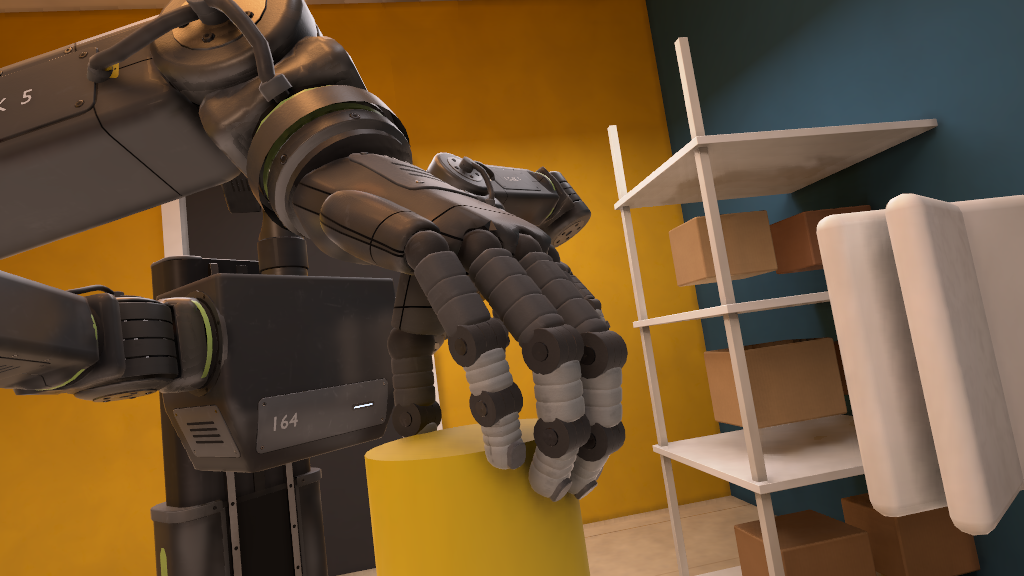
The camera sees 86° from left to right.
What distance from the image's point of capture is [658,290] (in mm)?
3348

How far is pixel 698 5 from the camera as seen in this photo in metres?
2.995

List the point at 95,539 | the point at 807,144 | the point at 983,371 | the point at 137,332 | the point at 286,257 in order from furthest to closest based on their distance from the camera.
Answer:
the point at 95,539 → the point at 807,144 → the point at 983,371 → the point at 286,257 → the point at 137,332

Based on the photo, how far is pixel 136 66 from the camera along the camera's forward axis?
232 mm

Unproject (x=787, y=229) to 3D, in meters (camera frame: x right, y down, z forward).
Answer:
(1.039, -0.221, 2.067)

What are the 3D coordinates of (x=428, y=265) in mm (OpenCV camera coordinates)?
(-23, -6, 151)

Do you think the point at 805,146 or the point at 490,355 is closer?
the point at 490,355

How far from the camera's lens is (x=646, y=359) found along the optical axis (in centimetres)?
219.8

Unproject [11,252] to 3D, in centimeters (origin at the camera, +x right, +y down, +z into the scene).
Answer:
(-23.7, -1.7, 26.0)

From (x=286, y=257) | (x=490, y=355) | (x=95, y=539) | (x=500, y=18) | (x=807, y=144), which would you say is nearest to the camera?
(x=490, y=355)

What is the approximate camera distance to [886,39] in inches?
74.38

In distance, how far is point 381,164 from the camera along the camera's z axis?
0.637 feet

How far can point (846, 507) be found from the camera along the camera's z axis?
1960 mm

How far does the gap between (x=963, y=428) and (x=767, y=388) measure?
103.4 cm

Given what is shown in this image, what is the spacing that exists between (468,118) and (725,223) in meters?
1.890

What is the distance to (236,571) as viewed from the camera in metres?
0.755

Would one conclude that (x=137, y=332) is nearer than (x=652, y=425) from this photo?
Yes

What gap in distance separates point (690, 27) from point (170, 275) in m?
3.123

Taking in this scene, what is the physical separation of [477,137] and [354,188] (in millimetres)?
3233

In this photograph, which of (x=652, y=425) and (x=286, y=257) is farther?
(x=652, y=425)

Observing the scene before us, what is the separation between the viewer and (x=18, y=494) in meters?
2.694

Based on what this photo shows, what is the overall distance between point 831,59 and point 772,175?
52.8 centimetres

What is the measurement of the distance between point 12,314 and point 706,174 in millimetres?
1584
